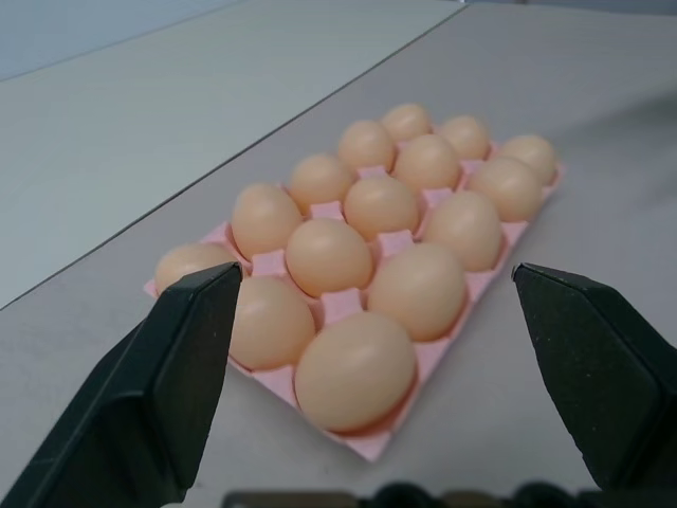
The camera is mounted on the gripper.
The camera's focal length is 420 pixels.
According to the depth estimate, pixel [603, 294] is 0.075 m from the camera.
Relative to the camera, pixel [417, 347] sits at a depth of 0.171 m.
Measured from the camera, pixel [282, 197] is 0.226 m away.
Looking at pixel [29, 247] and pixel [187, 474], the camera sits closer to pixel [187, 474].
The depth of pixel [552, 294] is 0.087 m.
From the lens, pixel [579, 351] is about 0.077 m away.
